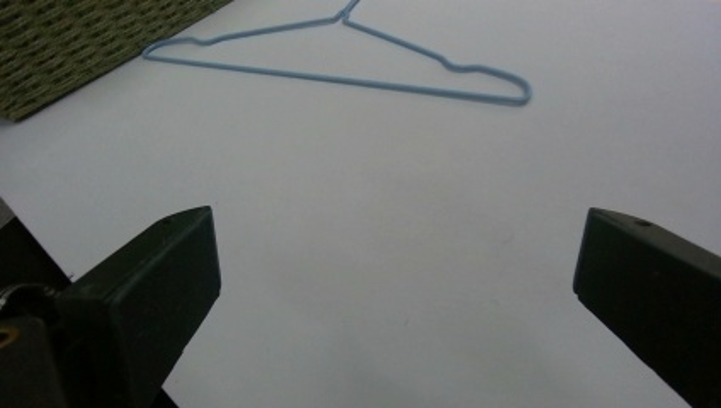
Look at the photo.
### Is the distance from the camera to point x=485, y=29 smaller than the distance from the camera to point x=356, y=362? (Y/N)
N

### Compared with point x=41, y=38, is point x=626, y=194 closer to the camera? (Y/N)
Y

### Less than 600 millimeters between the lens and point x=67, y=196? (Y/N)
Y

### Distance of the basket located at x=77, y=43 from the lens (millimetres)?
356 millimeters

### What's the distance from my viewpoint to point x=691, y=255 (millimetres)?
69 millimeters

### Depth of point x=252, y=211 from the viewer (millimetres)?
253 millimeters

